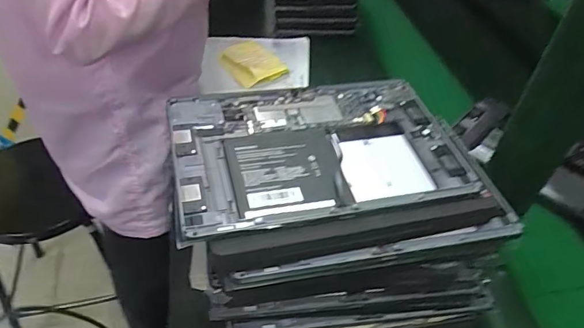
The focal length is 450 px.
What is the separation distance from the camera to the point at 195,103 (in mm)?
442

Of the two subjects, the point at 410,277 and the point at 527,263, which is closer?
the point at 410,277

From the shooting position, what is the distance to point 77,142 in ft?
2.273

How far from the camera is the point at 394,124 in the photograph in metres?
0.448

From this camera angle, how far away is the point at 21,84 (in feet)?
2.095

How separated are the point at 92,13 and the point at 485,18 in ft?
4.157

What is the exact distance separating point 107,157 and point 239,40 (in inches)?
15.75

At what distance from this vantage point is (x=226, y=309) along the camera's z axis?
393mm

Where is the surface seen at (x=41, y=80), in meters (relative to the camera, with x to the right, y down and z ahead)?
(-0.343, -0.115, 0.618)

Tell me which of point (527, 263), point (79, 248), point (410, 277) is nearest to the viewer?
point (410, 277)

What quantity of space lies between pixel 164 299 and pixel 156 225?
12.67 inches

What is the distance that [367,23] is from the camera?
96.2 centimetres

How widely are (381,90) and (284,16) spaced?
1.709ft

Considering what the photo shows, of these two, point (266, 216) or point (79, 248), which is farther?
point (79, 248)

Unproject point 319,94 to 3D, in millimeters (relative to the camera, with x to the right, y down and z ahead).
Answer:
(29, -73, 471)

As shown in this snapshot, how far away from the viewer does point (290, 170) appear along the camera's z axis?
388 mm

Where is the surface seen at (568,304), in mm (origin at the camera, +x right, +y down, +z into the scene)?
(321, 163, 523)

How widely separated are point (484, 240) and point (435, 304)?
8.7cm

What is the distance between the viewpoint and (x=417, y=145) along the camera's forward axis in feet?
1.415

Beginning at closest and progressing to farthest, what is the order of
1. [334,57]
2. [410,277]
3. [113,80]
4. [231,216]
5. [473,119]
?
1. [231,216]
2. [410,277]
3. [113,80]
4. [473,119]
5. [334,57]

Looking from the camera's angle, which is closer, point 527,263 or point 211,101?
point 211,101

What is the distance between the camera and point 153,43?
0.609 metres

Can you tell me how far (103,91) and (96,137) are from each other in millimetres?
87
